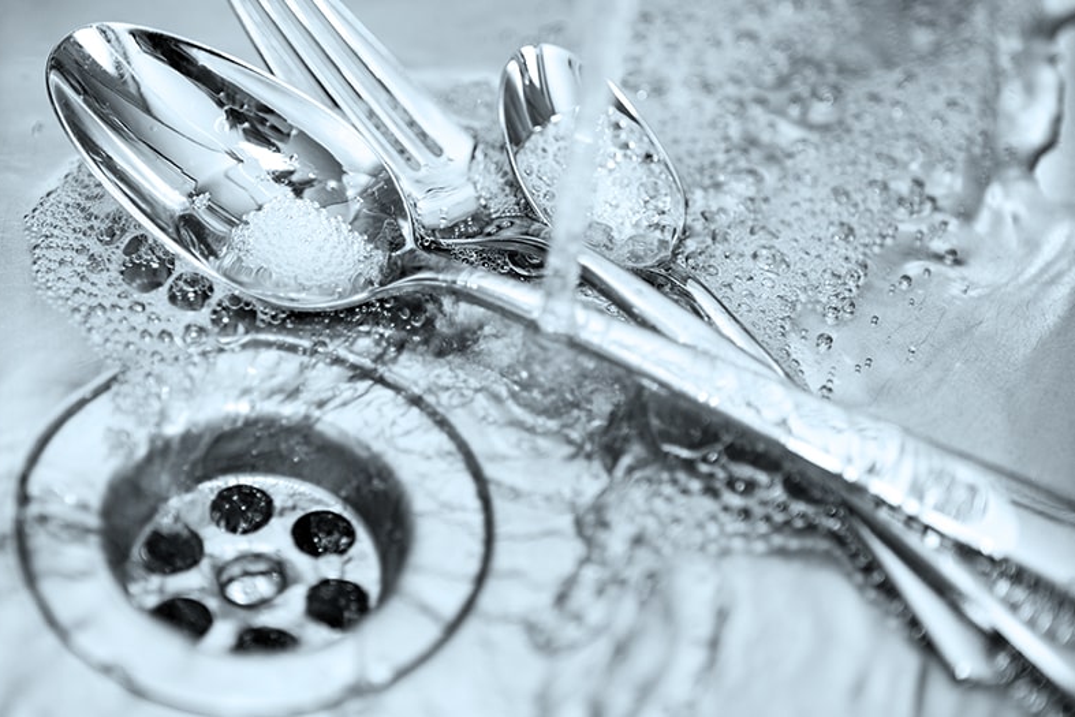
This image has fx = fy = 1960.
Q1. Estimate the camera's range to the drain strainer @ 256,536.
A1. 305 millimetres

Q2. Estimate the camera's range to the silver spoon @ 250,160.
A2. 327 millimetres

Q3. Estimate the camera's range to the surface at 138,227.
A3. 330 millimetres

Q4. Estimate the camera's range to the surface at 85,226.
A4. 333 millimetres

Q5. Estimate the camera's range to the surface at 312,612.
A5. 297 millimetres

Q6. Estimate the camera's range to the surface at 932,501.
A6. 281 millimetres

